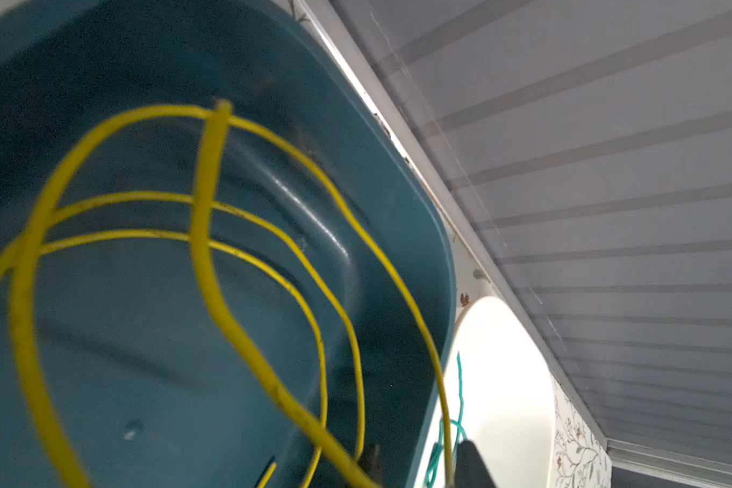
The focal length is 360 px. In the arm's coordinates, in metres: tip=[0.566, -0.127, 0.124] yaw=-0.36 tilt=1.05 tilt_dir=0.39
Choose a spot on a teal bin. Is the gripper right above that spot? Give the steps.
Teal bin: at (146, 32)
Spot straight below the gripper: (229, 411)
Gap right in the image: about -0.053 m
Gap up in the image: about 0.110 m
Image right, in the arm's axes = (cos(yaw), sin(yaw)) = (cos(-0.36), sin(-0.36)) = (0.936, -0.352)
Image up, in the arm's axes = (-sin(yaw), cos(yaw)) = (0.352, 0.936)
Move = gap right * image right + gap up * image up = -0.053 * (0.936, -0.352) + 0.110 * (0.352, 0.936) = (-0.011, 0.122) m
Target = tip + move = (0.566, -0.127) + (-0.011, 0.122) = (0.555, -0.005) m
Distance to move = sqrt((-0.011)^2 + 0.122^2) = 0.122 m
Lined up (within 0.02 m)? 0.122 >= 0.02, so no
